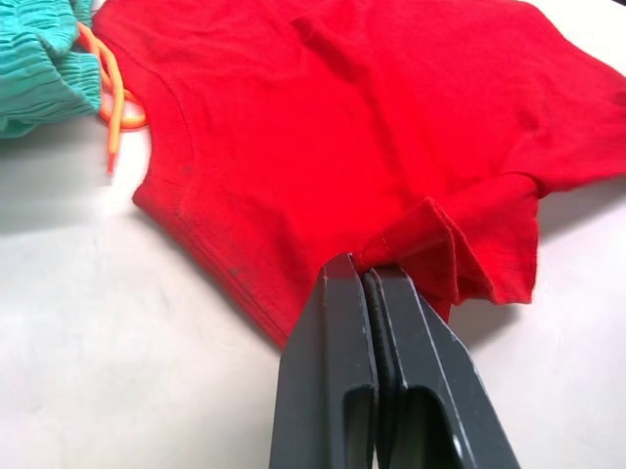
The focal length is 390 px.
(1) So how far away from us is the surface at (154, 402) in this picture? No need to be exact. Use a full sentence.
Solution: The range from the camera to the surface at (154, 402) is 12 cm.
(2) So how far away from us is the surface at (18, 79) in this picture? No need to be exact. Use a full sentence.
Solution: The camera is separated from the surface at (18, 79) by 14 cm.
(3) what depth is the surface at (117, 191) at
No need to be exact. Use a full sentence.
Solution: The distance from the camera to the surface at (117, 191) is 17 cm.
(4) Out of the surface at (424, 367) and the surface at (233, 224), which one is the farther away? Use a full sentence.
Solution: Of the surface at (424, 367) and the surface at (233, 224), the one farther from the camera is the surface at (233, 224).
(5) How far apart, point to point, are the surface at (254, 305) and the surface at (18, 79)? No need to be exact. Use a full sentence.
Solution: The 3D distance between the surface at (254, 305) and the surface at (18, 79) comes to 12 cm.
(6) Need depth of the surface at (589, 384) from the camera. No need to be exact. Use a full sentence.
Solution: Measured from the camera, the surface at (589, 384) is 16 cm away.
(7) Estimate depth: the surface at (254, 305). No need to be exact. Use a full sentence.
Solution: The image puts the surface at (254, 305) at a depth of 14 cm.
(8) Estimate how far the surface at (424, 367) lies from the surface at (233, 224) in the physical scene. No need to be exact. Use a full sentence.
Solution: The surface at (233, 224) and the surface at (424, 367) sit about 11 cm from each other.
